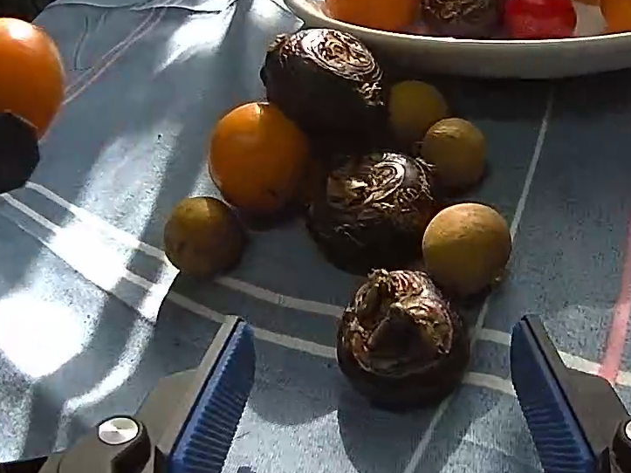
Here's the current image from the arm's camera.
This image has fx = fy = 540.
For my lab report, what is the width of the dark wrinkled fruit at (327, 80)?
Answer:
approximately 4.2 cm
